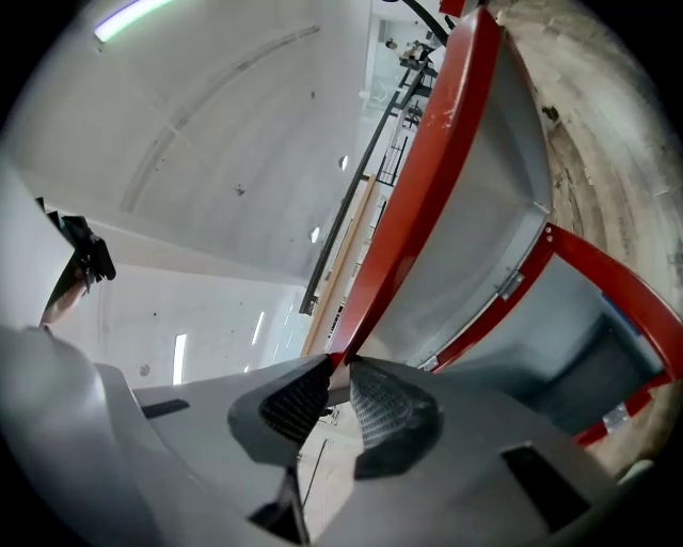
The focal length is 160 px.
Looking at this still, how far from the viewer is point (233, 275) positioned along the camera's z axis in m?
2.076

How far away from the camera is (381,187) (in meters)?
0.670

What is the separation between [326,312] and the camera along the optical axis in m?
0.597

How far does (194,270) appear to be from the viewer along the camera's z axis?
1.328 meters

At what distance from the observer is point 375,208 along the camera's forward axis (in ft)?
2.154
